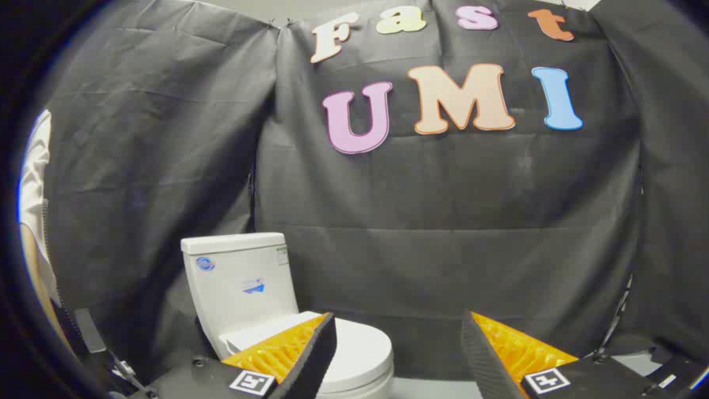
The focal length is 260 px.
Operator: depth of the spot at pixel column 336, row 288 relative to the spot at pixel column 441, row 156, how much more
(in centimeters) No need to be exact.
Robot: Just about 15 cm.
Operator: Would you say the spot at pixel column 283, row 127 is behind the spot at pixel column 453, row 121, depth-wise, from the camera's view?
Robot: Yes.
Operator: What is the depth separation between the spot at pixel column 442, row 275 and the spot at pixel column 314, row 32, the farther of the two? (in centimeters) No need to be exact.
Robot: About 24 cm further away.
